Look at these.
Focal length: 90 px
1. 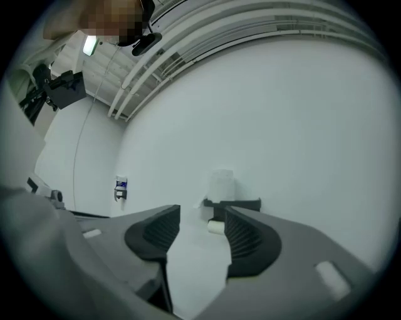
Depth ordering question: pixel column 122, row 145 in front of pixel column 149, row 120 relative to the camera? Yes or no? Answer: No.
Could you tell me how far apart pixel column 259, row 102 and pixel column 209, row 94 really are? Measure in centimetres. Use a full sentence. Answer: Between pixel column 259, row 102 and pixel column 209, row 94, the distance is 33.2 cm.
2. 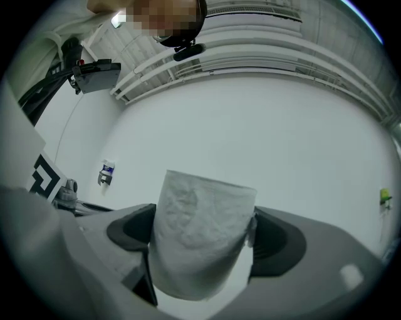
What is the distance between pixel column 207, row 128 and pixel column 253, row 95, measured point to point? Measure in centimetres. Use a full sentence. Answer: Measured in 3D, the distance from pixel column 207, row 128 to pixel column 253, row 95 is 48.9 cm.
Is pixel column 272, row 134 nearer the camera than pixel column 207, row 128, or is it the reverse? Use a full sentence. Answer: Depth-wise, of pixel column 272, row 134 and pixel column 207, row 128, the nearer is pixel column 272, row 134.
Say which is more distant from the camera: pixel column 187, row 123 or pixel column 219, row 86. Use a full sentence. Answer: Depth comparison of pixel column 187, row 123 and pixel column 219, row 86: the farther is pixel column 219, row 86.
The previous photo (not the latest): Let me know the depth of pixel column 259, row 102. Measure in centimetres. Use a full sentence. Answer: The camera is separated from pixel column 259, row 102 by 34.7 cm.
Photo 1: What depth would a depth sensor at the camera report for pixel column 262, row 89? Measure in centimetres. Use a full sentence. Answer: The camera sees pixel column 262, row 89 at a depth of 35.2 cm.
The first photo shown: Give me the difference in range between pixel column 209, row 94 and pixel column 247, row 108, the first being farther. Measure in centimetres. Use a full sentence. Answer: The difference in camera distance, pixel column 209, row 94 minus pixel column 247, row 108, is 16.8 cm.
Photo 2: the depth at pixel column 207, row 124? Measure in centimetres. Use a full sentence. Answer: The depth of pixel column 207, row 124 is 61.7 cm.
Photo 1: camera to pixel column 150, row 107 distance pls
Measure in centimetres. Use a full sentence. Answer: In camera coordinates, pixel column 150, row 107 has a depth of 112.9 cm.
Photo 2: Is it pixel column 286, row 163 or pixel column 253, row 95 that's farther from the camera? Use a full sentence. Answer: Of pixel column 286, row 163 and pixel column 253, row 95, the more distant from the viewpoint is pixel column 253, row 95.
